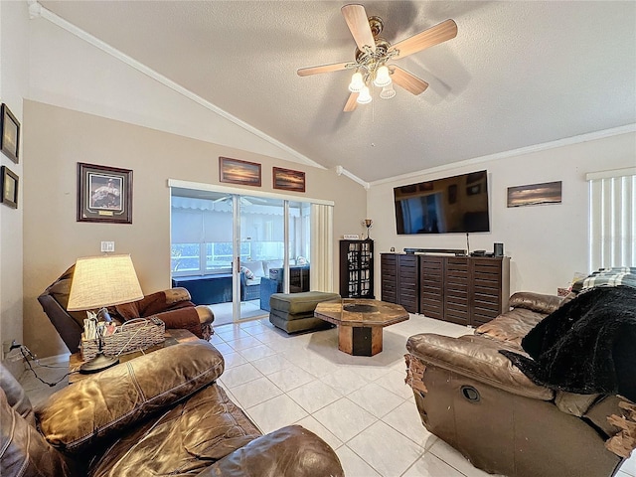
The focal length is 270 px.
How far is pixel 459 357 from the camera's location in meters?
1.40

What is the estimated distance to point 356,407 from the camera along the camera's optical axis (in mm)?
2037

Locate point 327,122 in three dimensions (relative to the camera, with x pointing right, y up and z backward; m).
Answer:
(0.13, 1.60, -3.78)

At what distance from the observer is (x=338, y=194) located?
5.30 m

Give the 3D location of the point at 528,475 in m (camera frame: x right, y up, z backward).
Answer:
(0.99, -1.12, -1.29)

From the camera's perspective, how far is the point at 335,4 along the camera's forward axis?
2143 mm

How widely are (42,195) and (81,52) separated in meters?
1.65

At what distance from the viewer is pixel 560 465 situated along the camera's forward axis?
46.7 inches

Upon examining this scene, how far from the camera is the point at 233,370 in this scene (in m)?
2.63

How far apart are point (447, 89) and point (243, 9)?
2103 millimetres

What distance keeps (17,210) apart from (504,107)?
16.5 ft

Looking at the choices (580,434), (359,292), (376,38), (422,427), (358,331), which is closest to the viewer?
(580,434)

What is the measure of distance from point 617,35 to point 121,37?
177 inches

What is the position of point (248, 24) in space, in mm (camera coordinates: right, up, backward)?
(-618, 1915, -2439)

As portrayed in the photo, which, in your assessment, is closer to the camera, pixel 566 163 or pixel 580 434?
pixel 580 434

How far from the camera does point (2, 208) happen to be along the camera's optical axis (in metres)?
2.21

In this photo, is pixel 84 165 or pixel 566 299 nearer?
pixel 566 299

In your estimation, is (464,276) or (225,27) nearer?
(225,27)

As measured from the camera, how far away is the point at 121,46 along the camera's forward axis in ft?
10.1

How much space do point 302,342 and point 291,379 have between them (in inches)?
35.1

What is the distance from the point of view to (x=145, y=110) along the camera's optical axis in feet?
11.2

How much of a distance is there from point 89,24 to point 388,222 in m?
4.91

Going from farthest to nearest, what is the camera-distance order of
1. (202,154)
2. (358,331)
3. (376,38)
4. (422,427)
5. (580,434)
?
(202,154) → (358,331) → (376,38) → (422,427) → (580,434)
